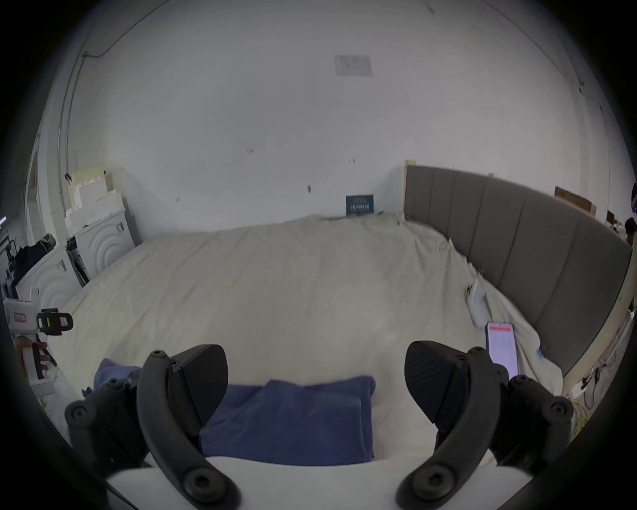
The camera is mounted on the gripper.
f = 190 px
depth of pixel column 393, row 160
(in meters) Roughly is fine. 1.01 meters
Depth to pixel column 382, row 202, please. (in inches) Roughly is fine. 45 inches
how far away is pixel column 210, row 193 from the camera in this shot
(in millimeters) 1093 millimeters
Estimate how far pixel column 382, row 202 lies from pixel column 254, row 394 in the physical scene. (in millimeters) 1176 millimeters
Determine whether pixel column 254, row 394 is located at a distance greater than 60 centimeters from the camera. no
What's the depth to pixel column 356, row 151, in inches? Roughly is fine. 39 inches
